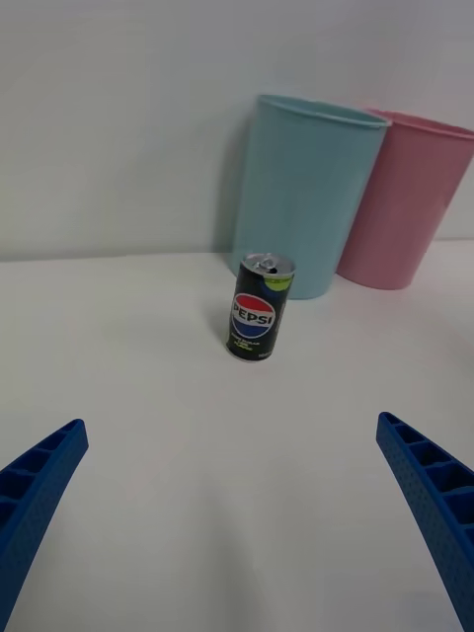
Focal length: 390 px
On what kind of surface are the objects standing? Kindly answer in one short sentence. The objects are standing on a plain white surface.
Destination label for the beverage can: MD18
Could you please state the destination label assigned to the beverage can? The label is MD18.
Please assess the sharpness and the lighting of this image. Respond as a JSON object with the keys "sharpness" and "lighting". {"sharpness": "slightly soft", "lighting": "even and diffuse"}
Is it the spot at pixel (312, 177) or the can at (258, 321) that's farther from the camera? The spot at pixel (312, 177) is further.
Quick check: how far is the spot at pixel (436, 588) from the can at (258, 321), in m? roughly 0.233 meters
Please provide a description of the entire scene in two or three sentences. A dark Pepsi can stands upright on a white surface in front of a pale wall. Behind it, to the right, are a light blue bin and a pink bin standing side by side. Two blue gripper fingers extend into view from the lower left and lower right edges.
